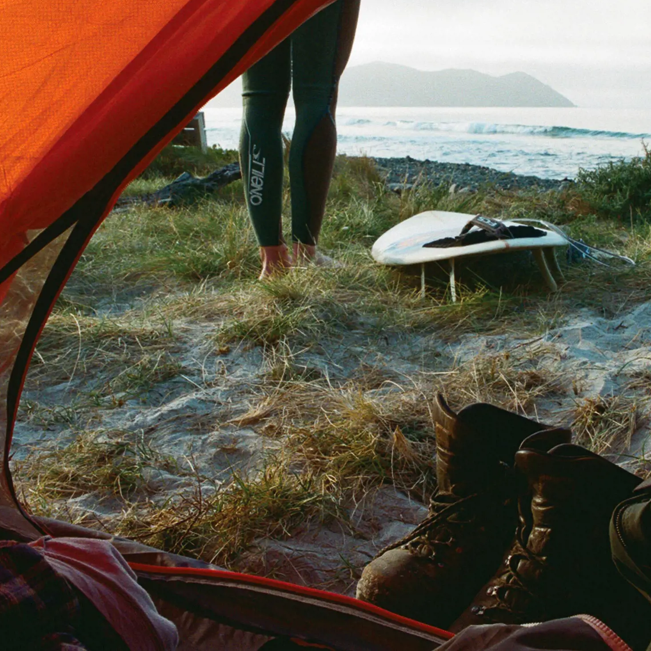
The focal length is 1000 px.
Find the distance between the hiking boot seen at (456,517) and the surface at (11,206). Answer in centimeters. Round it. 57 cm
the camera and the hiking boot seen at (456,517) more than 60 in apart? Nope
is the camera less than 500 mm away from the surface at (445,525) Nope
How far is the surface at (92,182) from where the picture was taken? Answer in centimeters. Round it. 96 cm
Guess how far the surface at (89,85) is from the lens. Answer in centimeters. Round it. 92 cm
